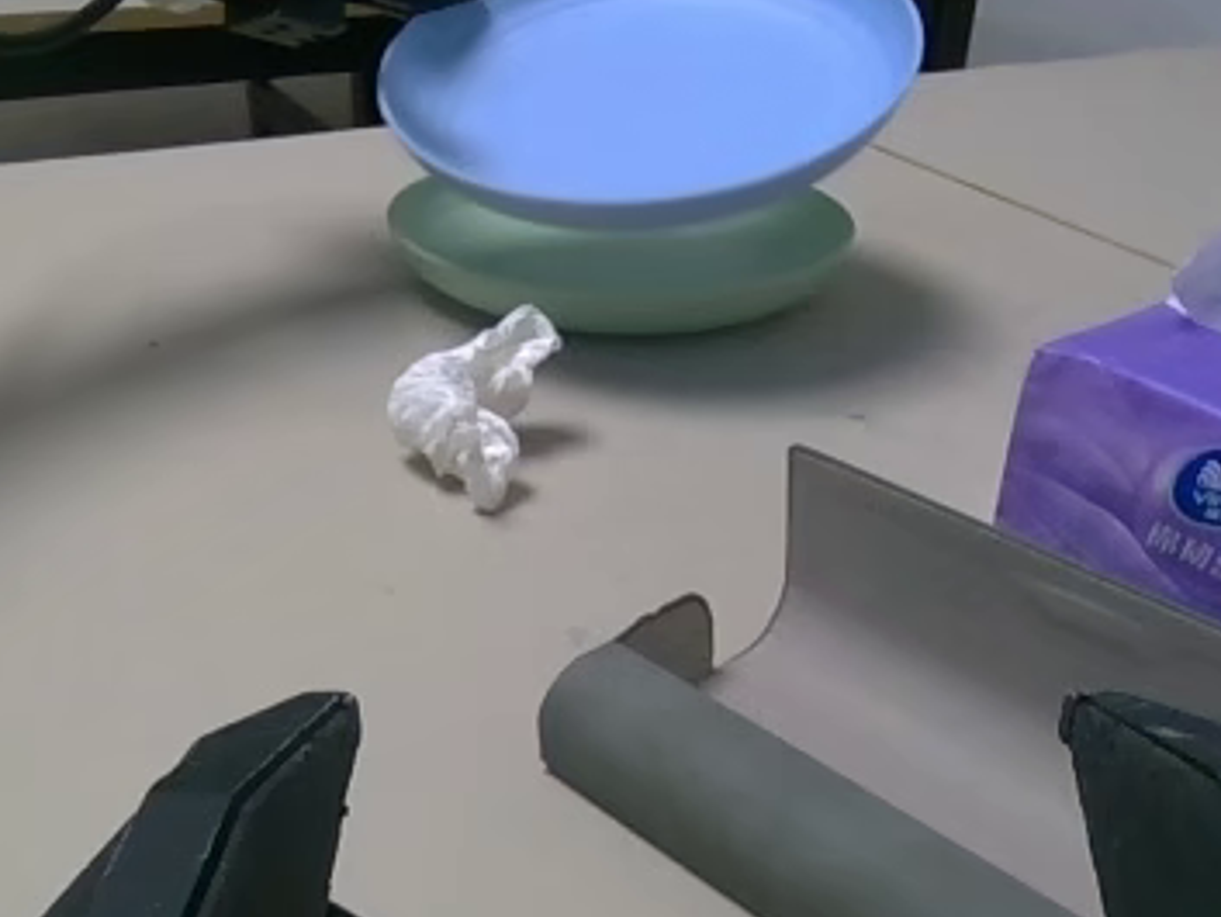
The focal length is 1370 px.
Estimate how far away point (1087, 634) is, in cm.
28.2
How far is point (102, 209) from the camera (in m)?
0.619
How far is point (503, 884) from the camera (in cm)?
27.0
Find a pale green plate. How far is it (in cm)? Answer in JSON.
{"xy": [731, 271], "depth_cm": 51.0}
